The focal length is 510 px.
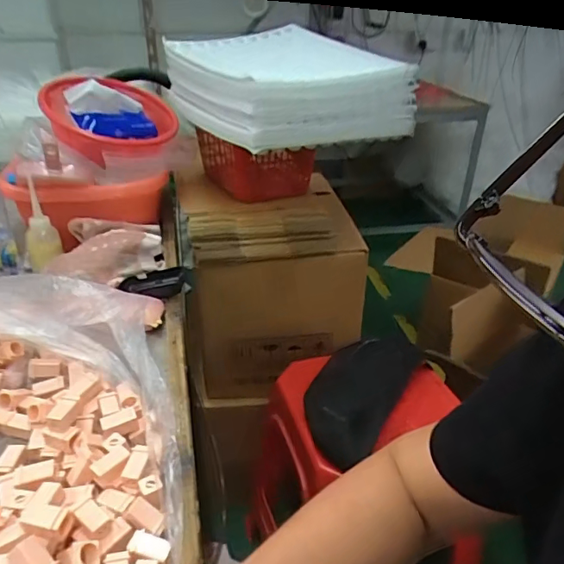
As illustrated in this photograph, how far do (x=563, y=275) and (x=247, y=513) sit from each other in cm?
123.1

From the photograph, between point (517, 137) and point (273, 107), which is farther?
point (517, 137)

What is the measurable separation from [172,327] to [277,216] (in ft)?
1.008

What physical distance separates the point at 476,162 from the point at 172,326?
5.942 feet

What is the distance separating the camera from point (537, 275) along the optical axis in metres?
1.263

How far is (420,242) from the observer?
1615mm

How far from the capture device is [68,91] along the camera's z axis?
83.6 centimetres

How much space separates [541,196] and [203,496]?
2205 millimetres

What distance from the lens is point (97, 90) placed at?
83.4cm

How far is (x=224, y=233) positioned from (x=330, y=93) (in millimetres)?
283

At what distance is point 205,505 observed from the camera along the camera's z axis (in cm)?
112.1

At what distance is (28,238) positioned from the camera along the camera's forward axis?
0.851 meters

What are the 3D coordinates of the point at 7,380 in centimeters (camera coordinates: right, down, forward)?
(-32.0, 11.5, 59.3)

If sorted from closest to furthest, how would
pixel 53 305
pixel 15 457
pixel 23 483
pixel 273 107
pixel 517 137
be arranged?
pixel 23 483
pixel 15 457
pixel 53 305
pixel 273 107
pixel 517 137

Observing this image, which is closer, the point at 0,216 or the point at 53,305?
the point at 53,305

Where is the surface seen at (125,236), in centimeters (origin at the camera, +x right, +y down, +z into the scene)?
(-24.5, -7.1, 79.6)

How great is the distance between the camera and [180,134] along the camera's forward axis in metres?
0.887

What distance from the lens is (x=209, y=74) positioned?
807mm

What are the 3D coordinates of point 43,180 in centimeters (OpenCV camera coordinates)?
(-37.0, -15.7, 79.1)

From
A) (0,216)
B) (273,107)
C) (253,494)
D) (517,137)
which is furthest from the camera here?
(517,137)

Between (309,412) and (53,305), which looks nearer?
(53,305)

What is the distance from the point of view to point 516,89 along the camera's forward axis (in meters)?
2.109

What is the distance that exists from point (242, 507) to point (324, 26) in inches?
67.43
